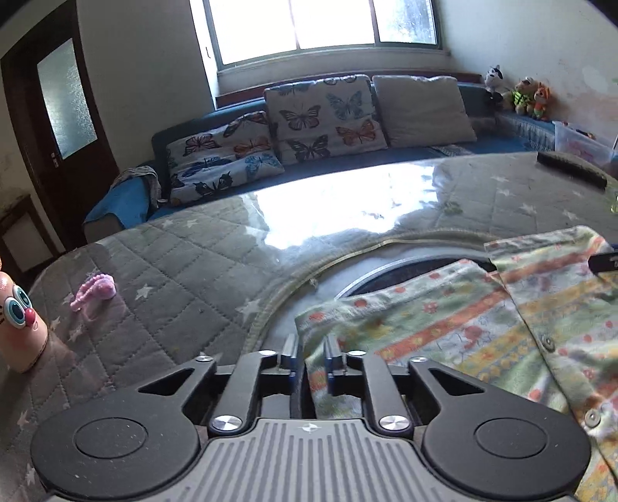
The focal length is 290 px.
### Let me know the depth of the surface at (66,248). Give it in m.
1.749 m

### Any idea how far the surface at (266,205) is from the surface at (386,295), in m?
0.220 m

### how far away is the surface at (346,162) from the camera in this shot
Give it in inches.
54.4 in

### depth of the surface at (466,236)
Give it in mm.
252 mm

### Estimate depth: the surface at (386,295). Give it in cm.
21.4 cm

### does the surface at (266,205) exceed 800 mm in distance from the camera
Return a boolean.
false

